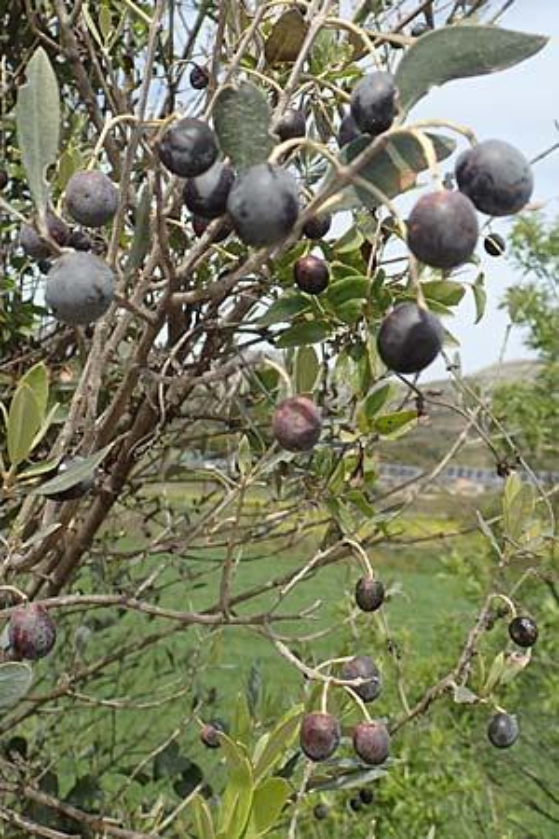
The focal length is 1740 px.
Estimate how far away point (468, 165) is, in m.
0.282
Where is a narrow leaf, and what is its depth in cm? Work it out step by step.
Pixel: (38, 125)
Edge pixels: (40, 47), (40, 213)
Apparent size = 213 - 47 = 166 px
Actual size: about 3.0 cm
Depth = focal length * actual size / apparent size = 1740 * 3.0 / 166 = 31.4 cm
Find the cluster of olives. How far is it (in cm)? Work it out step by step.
Pixel: (362, 733)
Edge pixels: (327, 759), (375, 664)
Apparent size = sqrt((375 - 327)^2 + (759 - 664)^2) = 106 px
Actual size: about 2.5 cm
Depth = focal length * actual size / apparent size = 1740 * 2.5 / 106 = 41.0 cm
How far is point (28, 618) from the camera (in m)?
0.373
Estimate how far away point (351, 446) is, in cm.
44.7
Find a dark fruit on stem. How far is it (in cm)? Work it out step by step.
Pixel: (263, 204)
Edge pixels: (254, 245), (272, 165)
Apparent size = sqrt((272 - 254)^2 + (245 - 165)^2) = 82 px
Actual size: about 1.3 cm
Depth = focal length * actual size / apparent size = 1740 * 1.3 / 82 = 27.6 cm
